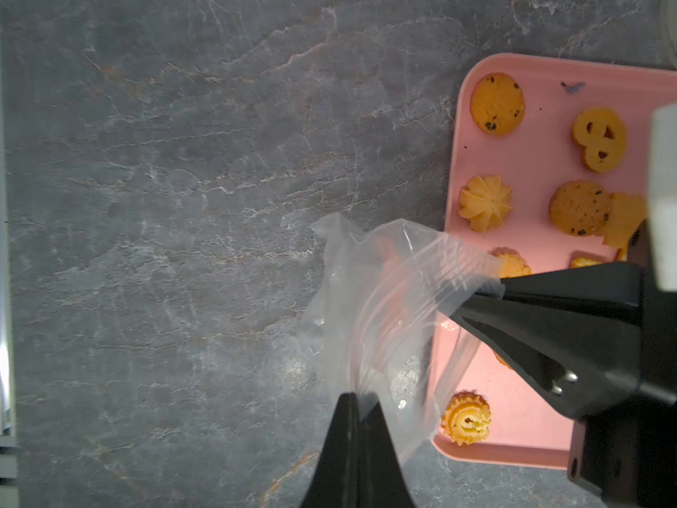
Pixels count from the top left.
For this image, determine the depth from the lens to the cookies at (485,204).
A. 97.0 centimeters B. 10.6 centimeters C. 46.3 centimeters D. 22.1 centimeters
D
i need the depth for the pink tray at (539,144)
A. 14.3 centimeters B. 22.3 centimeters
B
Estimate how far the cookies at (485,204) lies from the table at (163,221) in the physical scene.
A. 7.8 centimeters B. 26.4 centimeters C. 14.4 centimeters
B
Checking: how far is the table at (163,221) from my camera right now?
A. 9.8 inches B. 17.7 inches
A
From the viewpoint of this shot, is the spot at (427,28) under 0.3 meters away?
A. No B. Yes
B
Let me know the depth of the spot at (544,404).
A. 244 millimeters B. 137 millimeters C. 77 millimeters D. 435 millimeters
A
